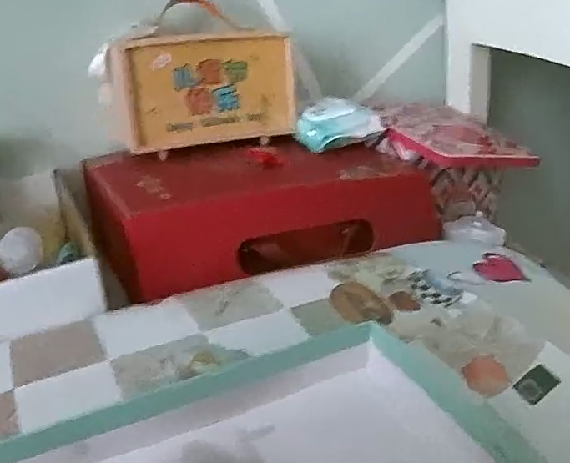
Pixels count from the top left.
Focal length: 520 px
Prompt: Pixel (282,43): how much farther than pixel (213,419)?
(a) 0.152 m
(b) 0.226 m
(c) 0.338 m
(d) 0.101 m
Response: (c) 0.338 m

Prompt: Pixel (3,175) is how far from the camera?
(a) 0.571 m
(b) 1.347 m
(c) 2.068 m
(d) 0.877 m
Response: (a) 0.571 m

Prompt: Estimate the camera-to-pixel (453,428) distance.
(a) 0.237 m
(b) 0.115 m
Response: (a) 0.237 m

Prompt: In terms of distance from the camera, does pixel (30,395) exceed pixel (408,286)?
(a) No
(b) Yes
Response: (a) No

